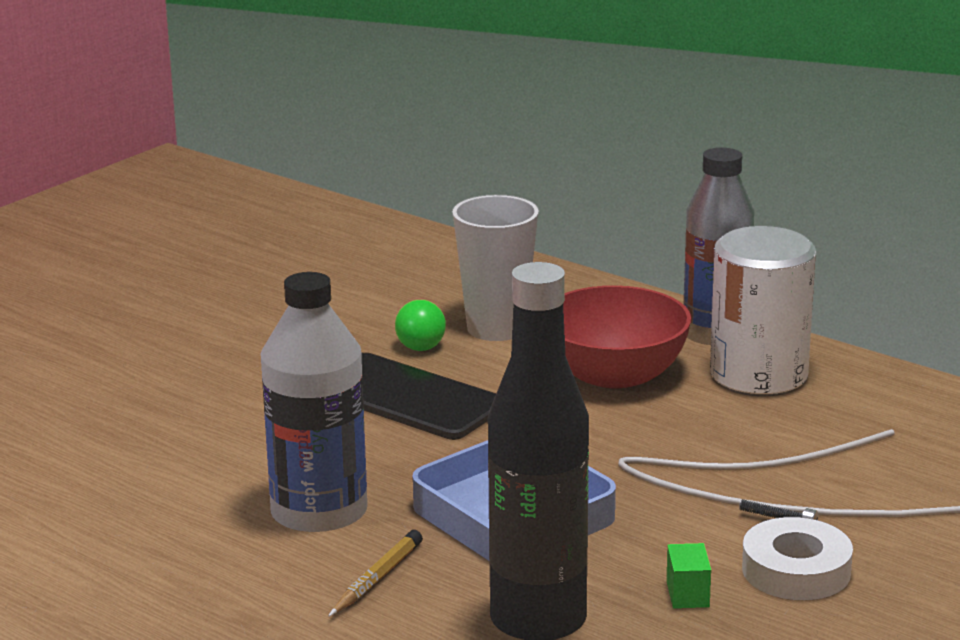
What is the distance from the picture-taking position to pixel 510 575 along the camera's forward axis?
4.059 ft

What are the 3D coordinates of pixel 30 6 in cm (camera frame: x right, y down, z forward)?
(-40.6, -28.3, 186.4)

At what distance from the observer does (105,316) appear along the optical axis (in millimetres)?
1680

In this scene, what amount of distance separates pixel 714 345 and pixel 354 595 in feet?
1.293

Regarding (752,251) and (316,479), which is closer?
(316,479)

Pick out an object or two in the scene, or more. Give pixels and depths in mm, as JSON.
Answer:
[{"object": "ball", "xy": [420, 325], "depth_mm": 1590}, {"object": "cup", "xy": [492, 259], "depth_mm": 1591}]

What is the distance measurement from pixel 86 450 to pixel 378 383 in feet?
0.729

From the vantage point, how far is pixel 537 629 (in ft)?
4.091

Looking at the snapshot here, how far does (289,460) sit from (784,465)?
35.0cm

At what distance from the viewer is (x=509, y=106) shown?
4682 millimetres

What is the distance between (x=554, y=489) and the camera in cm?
120.7

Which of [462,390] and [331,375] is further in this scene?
[462,390]

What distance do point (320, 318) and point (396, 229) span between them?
1.705 feet

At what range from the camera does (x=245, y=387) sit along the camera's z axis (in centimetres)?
156.1

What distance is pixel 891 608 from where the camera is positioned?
1278 mm

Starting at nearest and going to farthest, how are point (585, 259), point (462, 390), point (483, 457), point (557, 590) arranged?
point (557, 590), point (483, 457), point (462, 390), point (585, 259)

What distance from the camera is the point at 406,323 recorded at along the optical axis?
159.3 centimetres

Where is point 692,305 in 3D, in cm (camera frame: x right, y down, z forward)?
(16.6, -1.1, 161.3)
